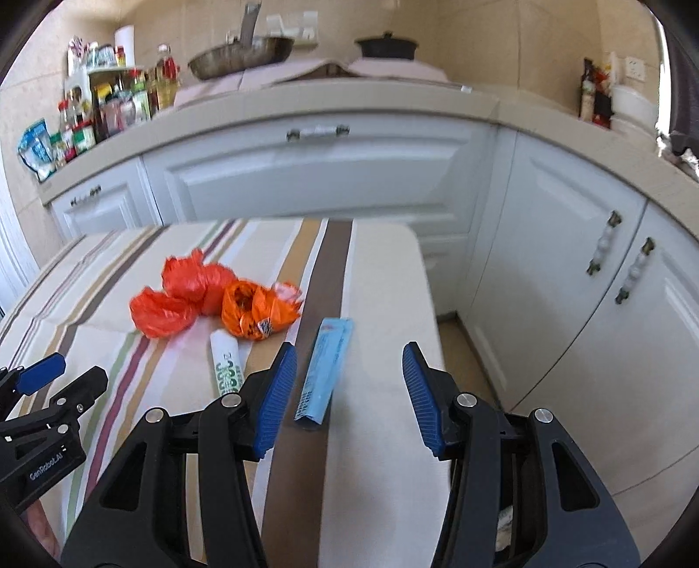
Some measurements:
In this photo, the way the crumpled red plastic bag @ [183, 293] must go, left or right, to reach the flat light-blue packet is right.
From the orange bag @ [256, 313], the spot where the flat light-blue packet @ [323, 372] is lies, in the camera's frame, 4.5 cm to the right, 3.3 cm down and 1.4 cm back.
